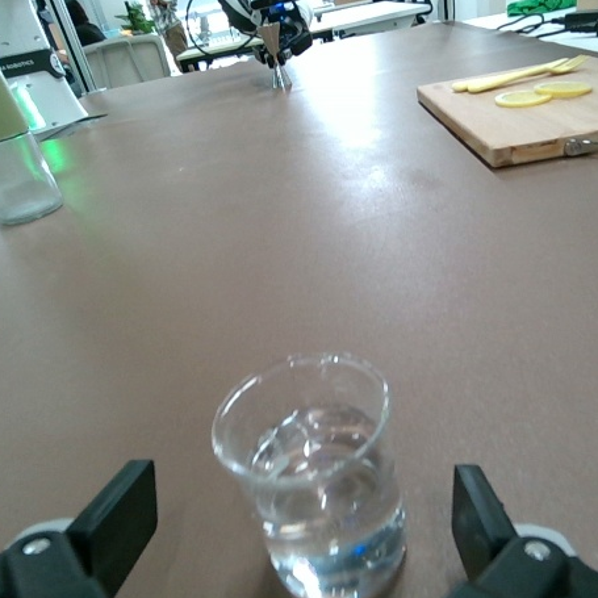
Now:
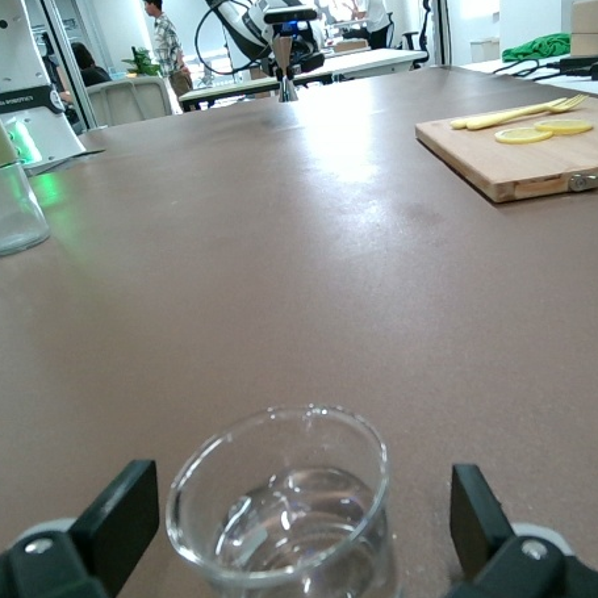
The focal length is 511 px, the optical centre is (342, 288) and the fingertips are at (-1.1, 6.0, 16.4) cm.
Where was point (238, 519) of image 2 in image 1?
[266, 447]
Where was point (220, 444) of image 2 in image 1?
[252, 384]
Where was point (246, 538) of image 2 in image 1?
[272, 464]
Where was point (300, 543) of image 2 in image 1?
[317, 469]
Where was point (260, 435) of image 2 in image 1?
[283, 379]
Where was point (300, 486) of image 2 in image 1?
[318, 422]
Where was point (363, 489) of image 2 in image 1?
[369, 423]
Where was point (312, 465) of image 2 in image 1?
[328, 405]
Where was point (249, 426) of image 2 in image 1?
[273, 371]
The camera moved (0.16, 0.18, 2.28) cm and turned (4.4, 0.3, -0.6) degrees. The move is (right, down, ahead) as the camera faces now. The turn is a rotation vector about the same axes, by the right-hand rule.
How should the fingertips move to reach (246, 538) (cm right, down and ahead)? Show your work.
Match in image 1: (272, 464)
Lens distortion: small
With the camera's turn undone = (272, 464) rotated by (-4.4, -0.3, 0.6) degrees = (265, 509)
Disparity in y = 509 − 538 = -29 px
Pixels from centre = 509 − 288 = 221 px
Depth = (focal length × move down − pixels from centre × move ahead) / disparity = (511 × 0.18 − 221 × 2.28) / (-29) = (91.98 − 503.88) / (-29) = -411.9 / (-29) = 14.2 cm
Right of the camera = (x − centre x) × depth / focal length = (246 − 342) × 14.2 / 511 = -2.7 cm
Down from the camera = (y − centre y) × depth / focal length = (538 − 288) × 14.2 / 511 = 6.9 cm
From the fingertips = (right, down, depth) − fingertips = (-2.7, 6.9, 14.2) − (-1.1, 6.0, 16.4) = (-1.6, 0.9, -2.2) cm
If I closed now, would that point be between the fingertips? yes
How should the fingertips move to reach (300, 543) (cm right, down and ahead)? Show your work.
Match in image 1: (317, 469)
Lens distortion: small
With the camera's turn undone = (317, 469) rotated by (-4.4, -0.3, 0.6) degrees = (311, 514)
Disparity in y = 514 − 543 = -29 px
Pixels from centre = 514 − 288 = 226 px
Depth = (focal length × move down − pixels from centre × move ahead) / disparity = (511 × 0.18 − 226 × 2.28) / (-29) = (91.98 − 515.28) / (-29) = -423.3 / (-29) = 14.6 cm
Right of the camera = (x − centre x) × depth / focal length = (300 − 342) × 14.6 / 511 = -1.2 cm
Down from the camera = (y − centre y) × depth / focal length = (543 − 288) × 14.6 / 511 = 7.3 cm
From the fingertips = (right, down, depth) − fingertips = (-1.2, 7.3, 14.6) − (-1.1, 6.0, 16.4) = (-0.1, 1.3, -1.8) cm
If I closed now, would that point be between the fingertips? maybe
